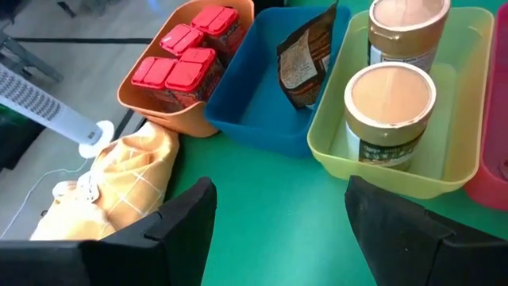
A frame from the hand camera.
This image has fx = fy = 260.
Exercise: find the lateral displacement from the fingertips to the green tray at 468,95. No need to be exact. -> right: 0.19 m
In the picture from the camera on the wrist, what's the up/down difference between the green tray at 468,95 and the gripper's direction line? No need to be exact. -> up: 0.02 m
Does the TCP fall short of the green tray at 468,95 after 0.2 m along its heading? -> nope
